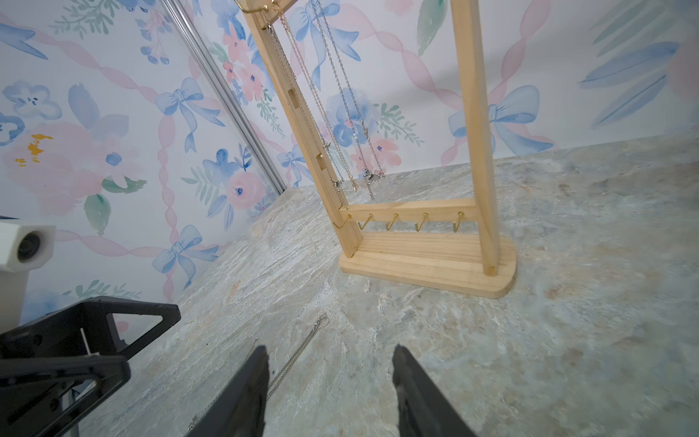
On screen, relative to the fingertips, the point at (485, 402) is lower.
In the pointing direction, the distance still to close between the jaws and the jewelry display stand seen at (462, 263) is 0.199 m.
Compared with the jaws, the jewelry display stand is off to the right.
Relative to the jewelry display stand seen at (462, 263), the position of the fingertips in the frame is lower.
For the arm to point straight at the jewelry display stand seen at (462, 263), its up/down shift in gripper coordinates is 0.102 m down.
